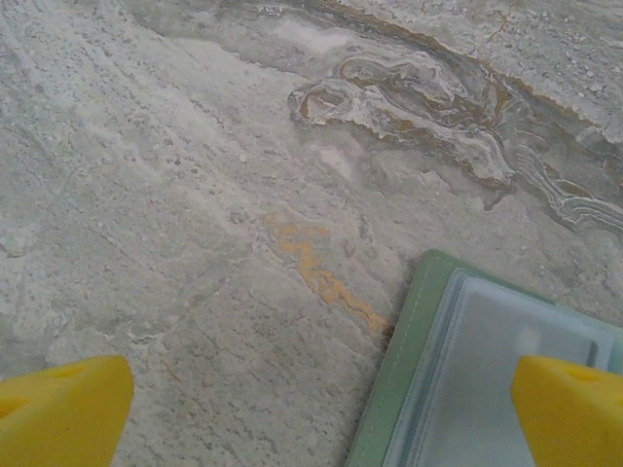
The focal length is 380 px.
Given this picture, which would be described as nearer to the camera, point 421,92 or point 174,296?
point 174,296

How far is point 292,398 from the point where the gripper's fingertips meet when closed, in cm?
5.8

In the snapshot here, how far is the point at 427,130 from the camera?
0.172 m

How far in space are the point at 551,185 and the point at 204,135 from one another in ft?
0.508

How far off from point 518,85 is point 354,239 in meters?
0.111

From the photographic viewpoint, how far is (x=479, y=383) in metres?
0.141

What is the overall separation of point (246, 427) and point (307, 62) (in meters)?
0.156

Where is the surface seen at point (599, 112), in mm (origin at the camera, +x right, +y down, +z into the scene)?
(134, -58, 179)

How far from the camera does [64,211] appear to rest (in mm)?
154

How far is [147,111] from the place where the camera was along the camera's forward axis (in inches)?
6.54

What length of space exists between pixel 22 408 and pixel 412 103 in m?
0.170

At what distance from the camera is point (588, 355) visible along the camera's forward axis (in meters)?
0.143

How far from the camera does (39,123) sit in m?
0.162

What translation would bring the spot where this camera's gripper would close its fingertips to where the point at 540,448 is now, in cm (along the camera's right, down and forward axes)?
(4.8, 1.2, -1.0)

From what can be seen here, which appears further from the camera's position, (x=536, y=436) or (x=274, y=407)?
(x=274, y=407)

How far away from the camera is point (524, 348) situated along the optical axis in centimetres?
14.3

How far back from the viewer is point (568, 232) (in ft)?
0.540

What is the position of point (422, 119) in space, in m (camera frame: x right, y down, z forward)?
(0.048, -0.052, 0.173)

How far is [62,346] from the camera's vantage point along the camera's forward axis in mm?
143

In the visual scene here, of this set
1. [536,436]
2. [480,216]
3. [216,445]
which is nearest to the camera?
[536,436]

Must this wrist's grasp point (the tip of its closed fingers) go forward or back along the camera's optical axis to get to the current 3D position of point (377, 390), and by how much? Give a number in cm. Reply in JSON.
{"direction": "forward", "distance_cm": 5.1}

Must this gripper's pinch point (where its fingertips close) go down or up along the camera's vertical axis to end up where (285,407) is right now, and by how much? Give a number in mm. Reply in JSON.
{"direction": "down", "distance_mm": 30}

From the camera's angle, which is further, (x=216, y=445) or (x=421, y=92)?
(x=421, y=92)

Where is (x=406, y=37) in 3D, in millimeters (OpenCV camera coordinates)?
(43, -95, 182)

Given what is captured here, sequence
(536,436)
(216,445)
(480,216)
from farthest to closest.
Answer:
1. (480,216)
2. (216,445)
3. (536,436)

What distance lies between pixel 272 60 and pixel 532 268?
14.7cm

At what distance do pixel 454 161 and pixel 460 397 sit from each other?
97 mm
